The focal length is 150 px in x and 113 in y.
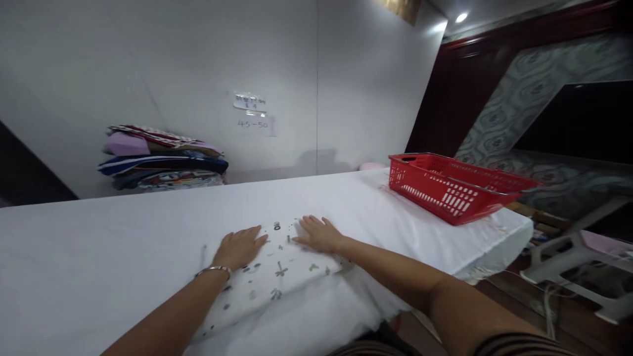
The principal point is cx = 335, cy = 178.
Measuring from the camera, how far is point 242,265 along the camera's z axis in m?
0.361

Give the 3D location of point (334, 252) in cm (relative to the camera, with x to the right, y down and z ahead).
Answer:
(-0.2, 24.7, 38.4)

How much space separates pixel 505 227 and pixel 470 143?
77.29 inches

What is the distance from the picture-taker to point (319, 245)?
0.381 metres

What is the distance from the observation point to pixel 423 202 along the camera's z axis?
0.688 m

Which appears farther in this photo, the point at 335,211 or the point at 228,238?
the point at 335,211

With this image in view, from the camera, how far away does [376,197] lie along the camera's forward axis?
746 mm

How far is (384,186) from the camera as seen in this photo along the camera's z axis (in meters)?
0.893

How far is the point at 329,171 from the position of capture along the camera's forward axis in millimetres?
1835

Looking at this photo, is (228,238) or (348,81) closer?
(228,238)

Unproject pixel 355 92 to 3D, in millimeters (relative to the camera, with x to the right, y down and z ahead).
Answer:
(182, -1060, 1428)

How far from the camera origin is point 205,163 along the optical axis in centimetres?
88.2

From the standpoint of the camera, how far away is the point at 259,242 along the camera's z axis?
41.6 cm

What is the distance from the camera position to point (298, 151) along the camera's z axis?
1.427 metres

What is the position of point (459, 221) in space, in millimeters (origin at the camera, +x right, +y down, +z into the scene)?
(463, 213, 573)

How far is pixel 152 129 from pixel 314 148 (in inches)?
41.27

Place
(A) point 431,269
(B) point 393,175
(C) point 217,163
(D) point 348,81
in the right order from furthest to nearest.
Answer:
(D) point 348,81 → (C) point 217,163 → (B) point 393,175 → (A) point 431,269

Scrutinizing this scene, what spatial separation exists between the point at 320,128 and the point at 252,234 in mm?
1324

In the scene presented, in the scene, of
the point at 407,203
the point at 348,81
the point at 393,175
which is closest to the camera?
the point at 407,203

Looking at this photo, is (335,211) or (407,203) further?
(407,203)

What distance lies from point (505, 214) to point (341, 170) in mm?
1408

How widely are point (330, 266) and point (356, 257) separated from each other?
0.244 ft

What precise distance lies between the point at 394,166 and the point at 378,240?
0.492m
